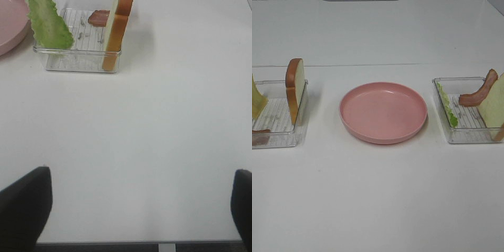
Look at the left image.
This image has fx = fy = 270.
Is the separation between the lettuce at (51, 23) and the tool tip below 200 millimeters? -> no
